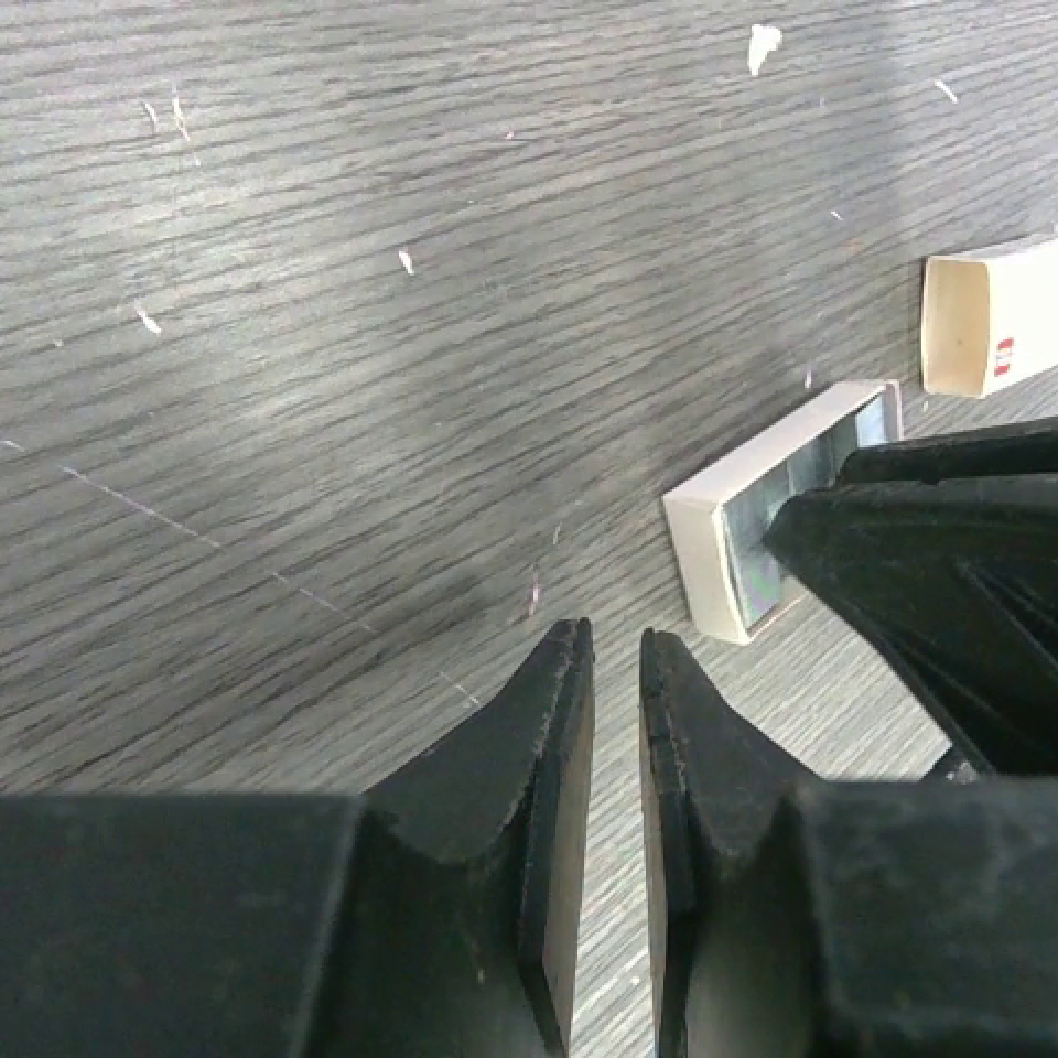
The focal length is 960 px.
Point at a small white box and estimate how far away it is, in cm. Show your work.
Pixel: (1001, 298)
Endpoints: (1003, 245), (1003, 386)
Size in pixels = 386 − 245 = 141 px
Physical size ≈ 3.2 cm
Depth = focal length × physical size ÷ size in pixels = 960 × 3.2 ÷ 141 = 21.8 cm
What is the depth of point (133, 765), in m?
0.116
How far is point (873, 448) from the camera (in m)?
0.182
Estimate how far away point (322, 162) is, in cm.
11.8
